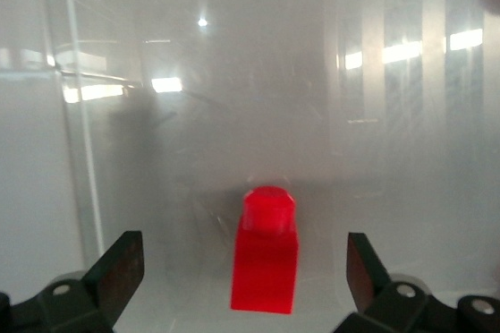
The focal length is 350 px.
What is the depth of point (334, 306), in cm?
20.5
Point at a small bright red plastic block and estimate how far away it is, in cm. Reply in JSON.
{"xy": [266, 236], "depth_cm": 16.8}
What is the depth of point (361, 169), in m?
0.20
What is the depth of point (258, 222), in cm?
16.9
